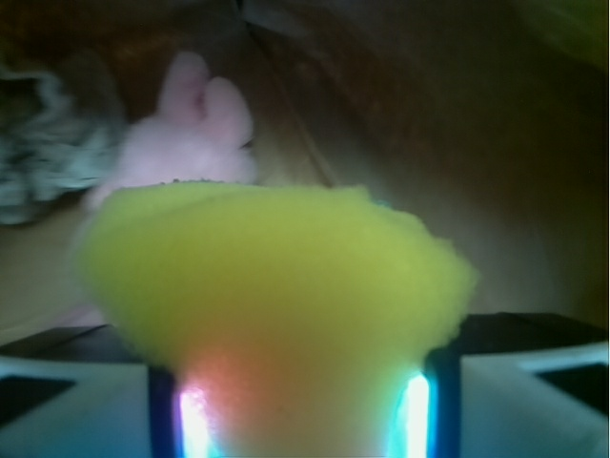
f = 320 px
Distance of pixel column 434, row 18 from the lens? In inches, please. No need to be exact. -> 3 inches
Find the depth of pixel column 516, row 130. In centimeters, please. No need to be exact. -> 8 centimeters
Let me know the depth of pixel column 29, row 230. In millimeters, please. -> 112 millimeters
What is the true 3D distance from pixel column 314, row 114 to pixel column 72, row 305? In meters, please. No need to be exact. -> 0.11 meters
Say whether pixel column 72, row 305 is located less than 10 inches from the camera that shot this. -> Yes
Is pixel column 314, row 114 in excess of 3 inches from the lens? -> Yes
